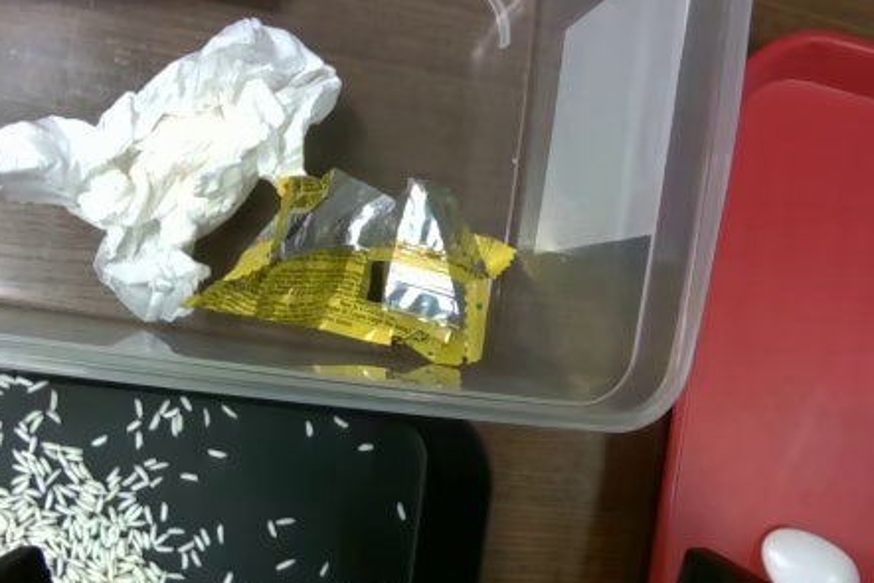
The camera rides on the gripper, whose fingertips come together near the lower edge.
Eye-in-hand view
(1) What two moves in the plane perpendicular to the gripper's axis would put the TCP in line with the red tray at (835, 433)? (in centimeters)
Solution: right by 20.4, down by 8.2
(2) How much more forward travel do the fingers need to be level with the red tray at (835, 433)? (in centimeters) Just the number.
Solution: 16.4
